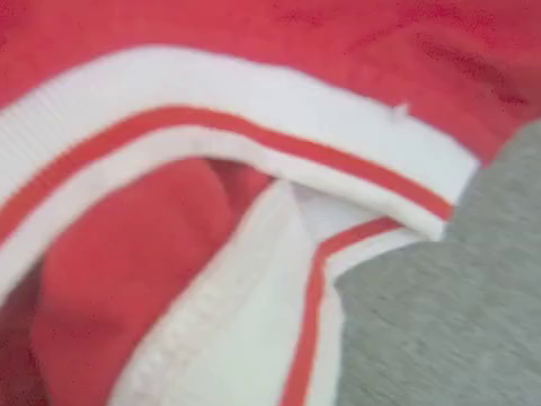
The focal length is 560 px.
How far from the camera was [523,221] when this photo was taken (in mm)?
142

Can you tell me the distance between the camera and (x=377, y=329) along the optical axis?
128 millimetres

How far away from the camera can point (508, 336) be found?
135mm

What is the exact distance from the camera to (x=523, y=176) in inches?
5.67

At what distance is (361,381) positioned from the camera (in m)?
0.124

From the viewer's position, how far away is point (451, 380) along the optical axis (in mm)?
129

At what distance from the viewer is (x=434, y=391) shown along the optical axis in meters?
0.128
